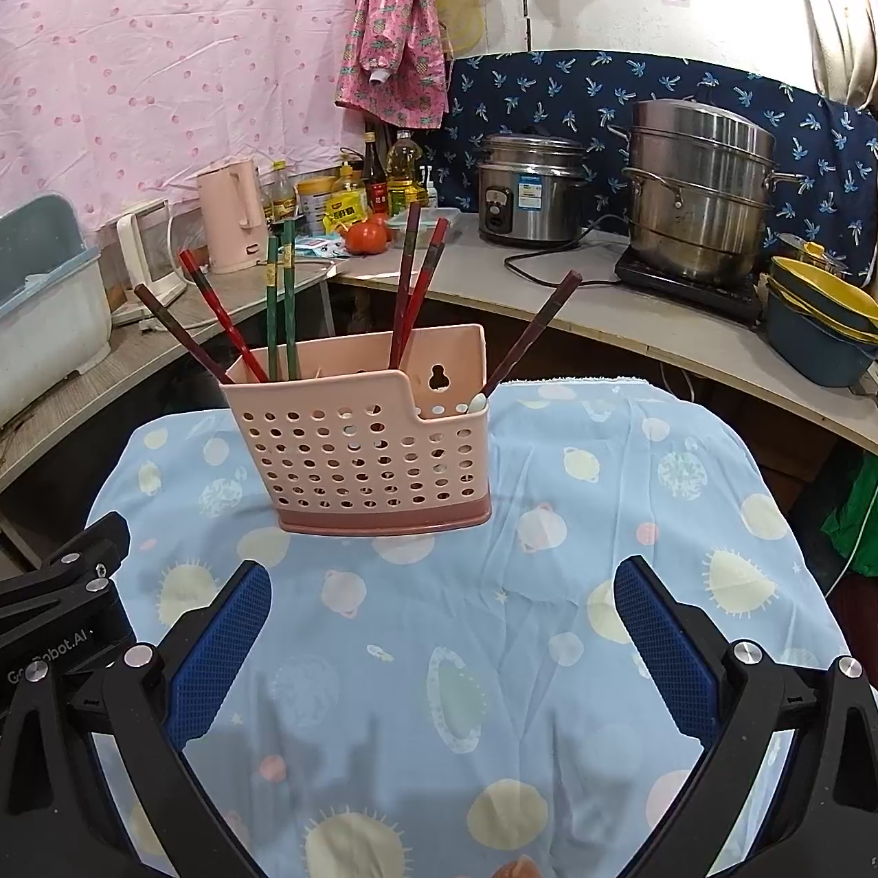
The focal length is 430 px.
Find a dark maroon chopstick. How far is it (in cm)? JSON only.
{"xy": [571, 281], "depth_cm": 20.8}
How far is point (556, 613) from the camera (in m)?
0.276
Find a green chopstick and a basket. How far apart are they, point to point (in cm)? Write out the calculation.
Green chopstick: pixel (274, 240), depth ≈ 27.4 cm
Basket: pixel (362, 448), depth ≈ 28.9 cm
Gap in the image plane ≈ 17.0 cm
Depth gap = 28.9 − 27.4 = 1.5 cm
Straight-line distance = √(gap in the image plane² + depth gap²) = √(17.0² + 1.5²) = 17.1 cm
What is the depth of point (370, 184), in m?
0.960
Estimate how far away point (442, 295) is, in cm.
66.6
